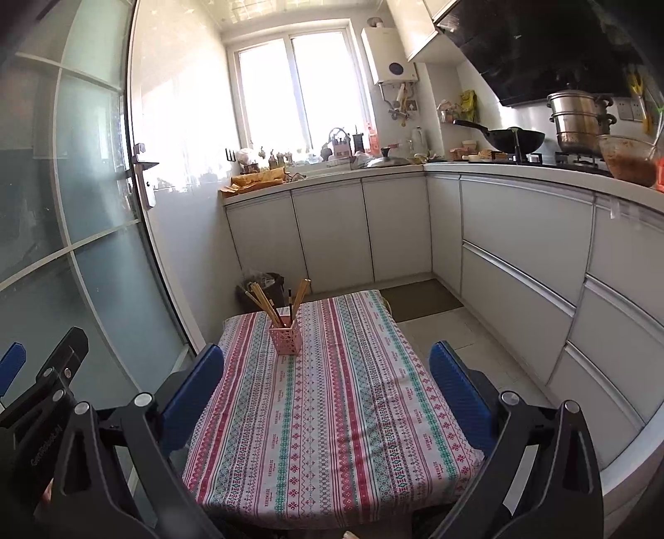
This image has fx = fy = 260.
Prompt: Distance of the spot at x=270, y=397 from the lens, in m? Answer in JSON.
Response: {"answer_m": 0.579}

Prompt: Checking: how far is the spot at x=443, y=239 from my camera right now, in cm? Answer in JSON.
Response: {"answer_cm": 133.9}

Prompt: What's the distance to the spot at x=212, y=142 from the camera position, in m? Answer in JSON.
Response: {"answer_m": 1.237}

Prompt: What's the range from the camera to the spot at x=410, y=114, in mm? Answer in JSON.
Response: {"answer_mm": 1643}

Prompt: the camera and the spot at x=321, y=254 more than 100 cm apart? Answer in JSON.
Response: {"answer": true}

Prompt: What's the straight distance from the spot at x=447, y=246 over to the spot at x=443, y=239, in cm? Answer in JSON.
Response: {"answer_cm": 5.5}

